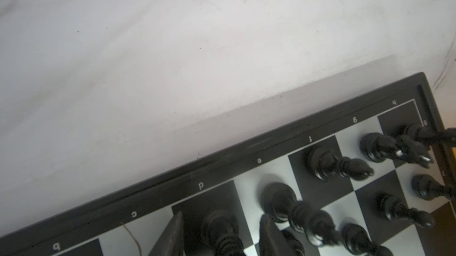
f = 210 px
<question>If the board at <80, 254> swapped spots with whatever lies at the centre of the frame, would the centre item head right or left?
Options: right | left</question>
<answer>left</answer>
<question>From the camera's view, does the black pawn at <359, 245> add to the count of things on the gripper's left side?
Options: no | yes</question>
<answer>no</answer>
